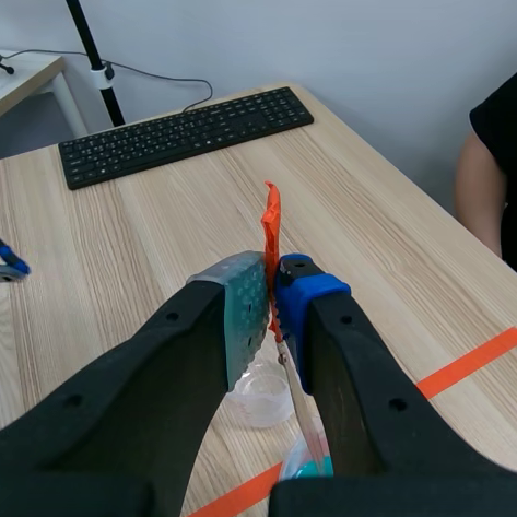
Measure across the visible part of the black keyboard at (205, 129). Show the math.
Actual span ≈ 41.6 cm
Edges: (63, 167), (302, 104)
Apparent span = √((302 - 63)² + (167 - 104)²) = 247 px
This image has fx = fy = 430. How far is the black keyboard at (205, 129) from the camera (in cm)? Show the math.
Depth = focal length · actual span / apparent span = 430 · 41.6 / 247 = 72.4 cm
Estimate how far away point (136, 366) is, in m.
0.071
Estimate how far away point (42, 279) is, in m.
0.539
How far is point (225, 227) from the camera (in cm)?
60.0
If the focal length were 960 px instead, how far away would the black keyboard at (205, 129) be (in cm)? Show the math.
Depth = focal length · actual span / apparent span = 960 · 41.6 / 247 = 161.7 cm
